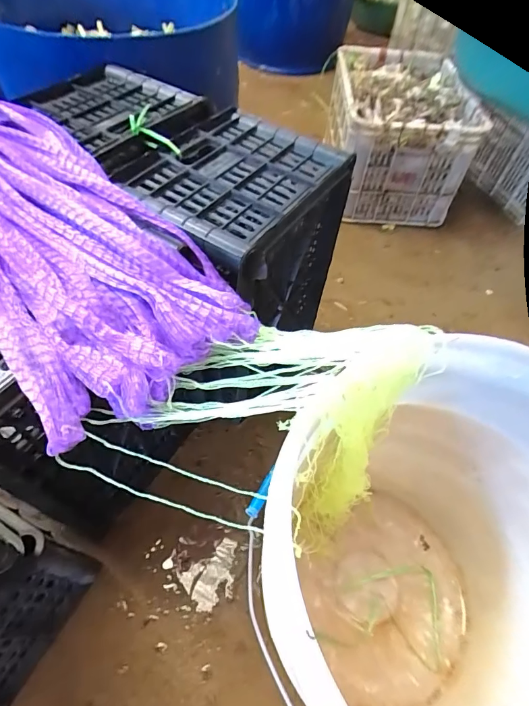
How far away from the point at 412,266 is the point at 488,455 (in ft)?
2.498

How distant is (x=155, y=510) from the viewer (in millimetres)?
682

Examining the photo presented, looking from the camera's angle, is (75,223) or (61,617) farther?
(61,617)

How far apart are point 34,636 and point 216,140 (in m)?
0.727

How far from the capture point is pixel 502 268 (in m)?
1.078

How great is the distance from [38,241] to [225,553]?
53.2 cm

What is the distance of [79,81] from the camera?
0.653 m

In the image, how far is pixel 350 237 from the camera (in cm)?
115.4

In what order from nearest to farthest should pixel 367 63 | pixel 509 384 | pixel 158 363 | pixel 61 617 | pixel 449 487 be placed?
pixel 158 363
pixel 509 384
pixel 449 487
pixel 61 617
pixel 367 63

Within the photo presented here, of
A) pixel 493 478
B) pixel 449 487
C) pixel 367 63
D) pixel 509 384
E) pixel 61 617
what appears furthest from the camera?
pixel 367 63

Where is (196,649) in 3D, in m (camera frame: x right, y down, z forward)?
(-0.099, 0.431, 0.569)

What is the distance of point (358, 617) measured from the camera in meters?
0.508

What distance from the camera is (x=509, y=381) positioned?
344mm

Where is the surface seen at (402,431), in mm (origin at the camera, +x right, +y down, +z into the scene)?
(161, 91, 456)

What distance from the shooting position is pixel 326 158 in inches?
21.88

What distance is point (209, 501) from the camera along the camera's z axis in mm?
700

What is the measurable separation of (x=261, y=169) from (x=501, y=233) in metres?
0.980

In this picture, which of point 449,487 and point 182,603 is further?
point 182,603

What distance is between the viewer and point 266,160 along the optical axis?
1.757 ft

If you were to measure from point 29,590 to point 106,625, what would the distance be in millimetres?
176

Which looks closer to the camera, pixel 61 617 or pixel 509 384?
pixel 509 384

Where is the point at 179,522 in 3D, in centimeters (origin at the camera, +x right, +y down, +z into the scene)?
(-14.5, 28.9, 67.0)
